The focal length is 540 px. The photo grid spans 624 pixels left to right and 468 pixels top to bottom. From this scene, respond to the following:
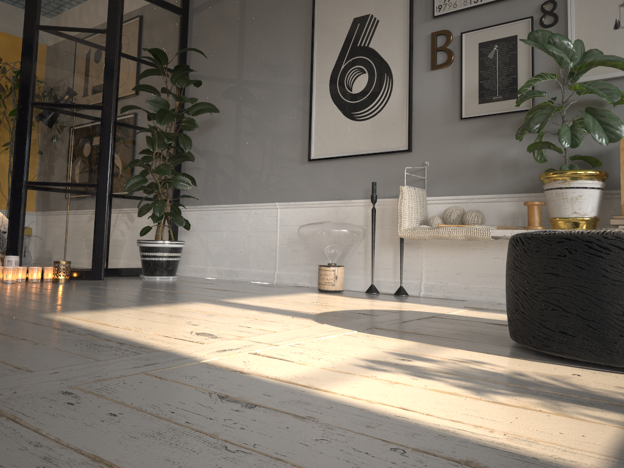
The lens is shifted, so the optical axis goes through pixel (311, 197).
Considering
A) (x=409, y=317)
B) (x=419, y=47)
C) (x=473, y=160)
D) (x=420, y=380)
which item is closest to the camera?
(x=420, y=380)

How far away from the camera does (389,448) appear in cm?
77

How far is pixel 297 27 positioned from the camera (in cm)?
408

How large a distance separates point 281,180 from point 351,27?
3.94 ft

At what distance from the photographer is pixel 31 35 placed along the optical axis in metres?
3.78

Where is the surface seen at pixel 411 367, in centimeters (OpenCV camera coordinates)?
(24, 41, 128)

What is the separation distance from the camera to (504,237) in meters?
2.98

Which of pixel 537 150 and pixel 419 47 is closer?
pixel 537 150

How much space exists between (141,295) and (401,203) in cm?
151

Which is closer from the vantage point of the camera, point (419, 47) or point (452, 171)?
point (452, 171)

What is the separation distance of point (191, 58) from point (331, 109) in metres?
1.73

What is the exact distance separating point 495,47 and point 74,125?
281cm

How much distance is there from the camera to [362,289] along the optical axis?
3487 mm

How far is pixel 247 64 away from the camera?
4378 mm

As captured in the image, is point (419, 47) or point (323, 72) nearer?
point (419, 47)

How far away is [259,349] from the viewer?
1449mm

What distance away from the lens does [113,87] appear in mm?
3806

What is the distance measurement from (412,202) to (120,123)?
2530mm

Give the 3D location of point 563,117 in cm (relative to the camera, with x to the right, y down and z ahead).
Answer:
(123, -39, 263)

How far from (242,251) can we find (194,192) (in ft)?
2.58

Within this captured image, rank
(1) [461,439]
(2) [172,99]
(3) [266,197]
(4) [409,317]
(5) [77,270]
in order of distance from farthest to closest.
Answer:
(2) [172,99], (3) [266,197], (5) [77,270], (4) [409,317], (1) [461,439]

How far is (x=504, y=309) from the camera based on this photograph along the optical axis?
258cm

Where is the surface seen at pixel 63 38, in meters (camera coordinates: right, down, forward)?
(-1.76, -1.12, 3.81)
